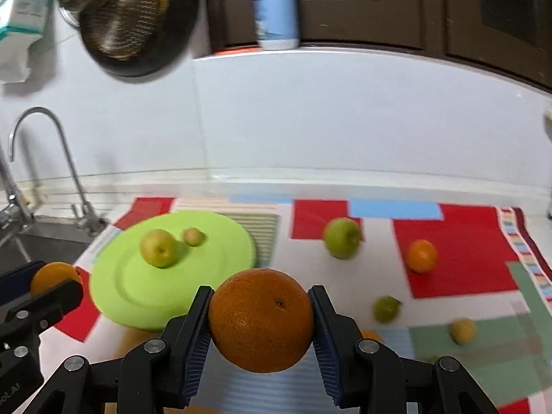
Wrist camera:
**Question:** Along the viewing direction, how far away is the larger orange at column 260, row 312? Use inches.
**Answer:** 3.7 inches

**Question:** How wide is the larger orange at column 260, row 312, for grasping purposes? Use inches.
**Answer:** 1.5 inches

